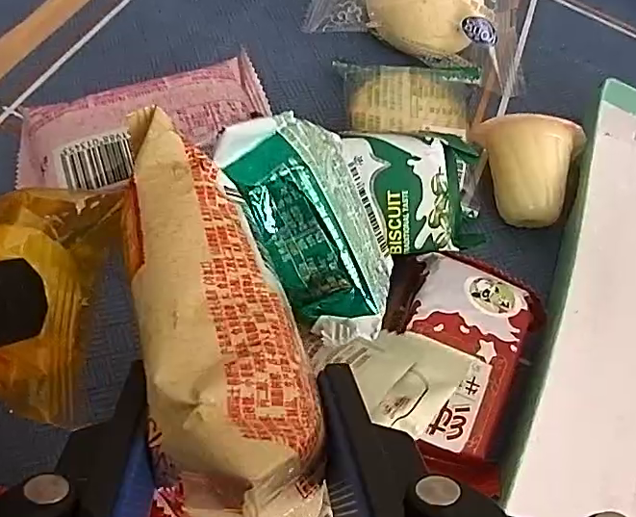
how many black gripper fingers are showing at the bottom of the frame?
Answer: Two black gripper fingers are showing.
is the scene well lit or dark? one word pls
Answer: Lit
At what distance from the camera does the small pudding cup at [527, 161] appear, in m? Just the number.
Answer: 0.216
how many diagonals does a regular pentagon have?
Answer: A regular pentagon has five diagonals.
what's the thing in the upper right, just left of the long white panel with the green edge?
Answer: small pale jelly or pudding cup
